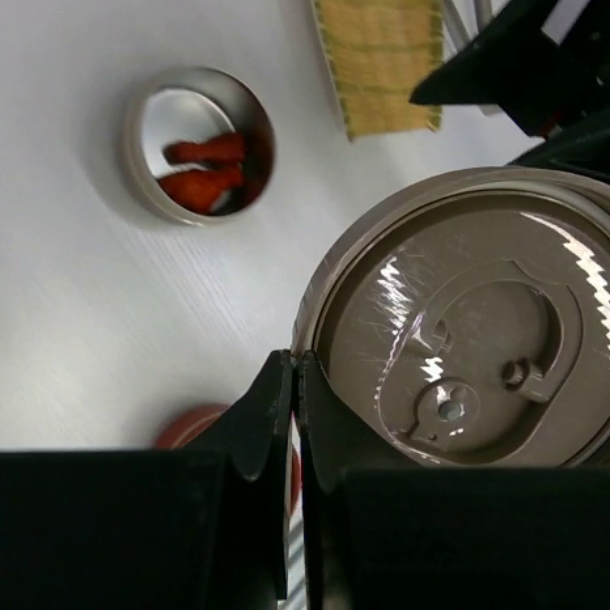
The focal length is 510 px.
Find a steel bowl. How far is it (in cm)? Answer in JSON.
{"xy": [197, 105], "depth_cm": 40.4}
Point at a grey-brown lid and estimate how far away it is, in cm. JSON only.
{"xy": [482, 316], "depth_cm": 15.0}
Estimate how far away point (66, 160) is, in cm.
36.1
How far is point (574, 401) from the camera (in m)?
0.156
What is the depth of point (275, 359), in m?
0.133
